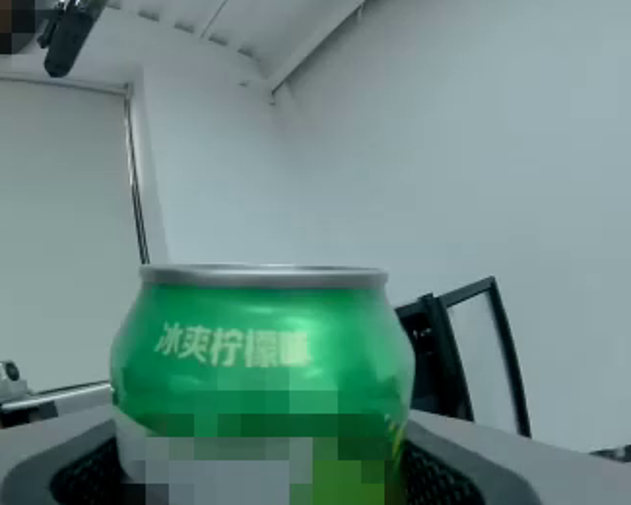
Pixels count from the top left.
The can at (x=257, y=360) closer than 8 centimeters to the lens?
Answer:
yes
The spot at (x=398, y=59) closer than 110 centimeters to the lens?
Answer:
no
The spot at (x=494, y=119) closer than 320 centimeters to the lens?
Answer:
yes
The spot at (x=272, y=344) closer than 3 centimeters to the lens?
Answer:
no
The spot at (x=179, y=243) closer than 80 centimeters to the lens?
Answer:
no
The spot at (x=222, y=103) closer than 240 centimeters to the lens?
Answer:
yes
